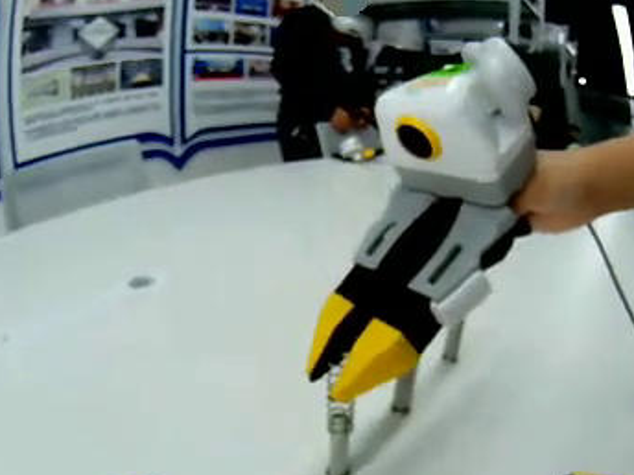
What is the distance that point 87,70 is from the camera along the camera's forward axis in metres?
1.684

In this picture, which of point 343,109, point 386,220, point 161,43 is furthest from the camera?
point 161,43

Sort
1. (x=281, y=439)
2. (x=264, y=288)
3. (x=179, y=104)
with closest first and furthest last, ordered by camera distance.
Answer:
(x=281, y=439) < (x=264, y=288) < (x=179, y=104)

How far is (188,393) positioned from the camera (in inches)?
11.87

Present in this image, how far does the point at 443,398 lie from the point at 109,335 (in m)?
0.348

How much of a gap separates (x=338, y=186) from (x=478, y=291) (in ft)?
2.830

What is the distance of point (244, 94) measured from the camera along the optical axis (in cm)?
245.3

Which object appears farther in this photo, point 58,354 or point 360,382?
point 58,354

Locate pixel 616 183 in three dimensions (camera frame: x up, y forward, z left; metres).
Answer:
(0.043, 0.193, -0.185)

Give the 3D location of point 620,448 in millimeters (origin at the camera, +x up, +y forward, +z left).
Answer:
(-164, 215, -251)

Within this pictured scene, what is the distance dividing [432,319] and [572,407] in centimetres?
21.7

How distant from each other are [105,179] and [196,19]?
1.570m

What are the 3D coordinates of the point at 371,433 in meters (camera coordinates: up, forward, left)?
(-0.145, 0.261, -0.039)

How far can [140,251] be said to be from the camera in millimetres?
607

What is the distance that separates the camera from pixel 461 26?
277.0 centimetres

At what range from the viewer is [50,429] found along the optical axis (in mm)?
244

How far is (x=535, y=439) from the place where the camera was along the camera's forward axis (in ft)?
0.792

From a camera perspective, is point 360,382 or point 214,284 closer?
point 360,382

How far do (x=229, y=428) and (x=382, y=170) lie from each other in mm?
1121

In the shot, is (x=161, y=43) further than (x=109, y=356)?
Yes

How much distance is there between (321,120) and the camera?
5.193ft

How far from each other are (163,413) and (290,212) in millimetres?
557

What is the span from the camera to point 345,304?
0.209m
